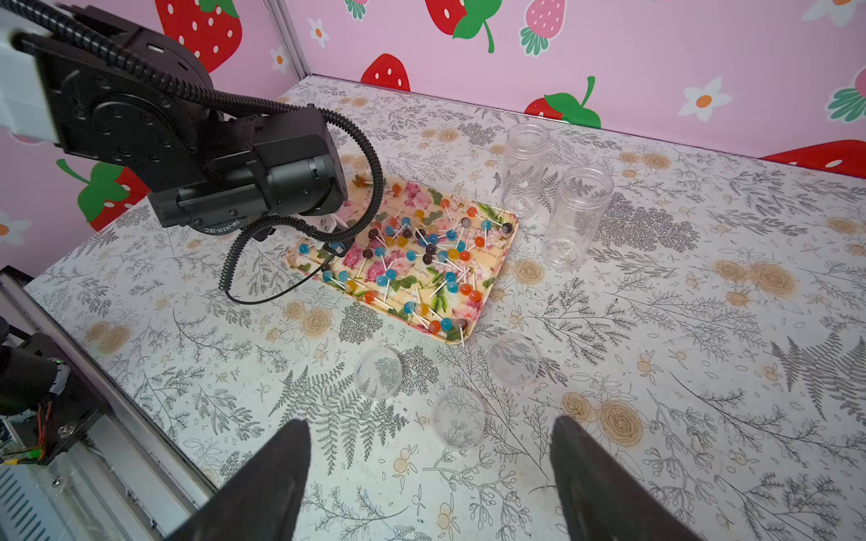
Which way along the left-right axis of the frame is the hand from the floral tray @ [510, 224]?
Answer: Left
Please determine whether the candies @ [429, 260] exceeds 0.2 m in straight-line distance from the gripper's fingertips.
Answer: Yes
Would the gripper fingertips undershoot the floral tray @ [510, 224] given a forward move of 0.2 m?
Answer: Yes
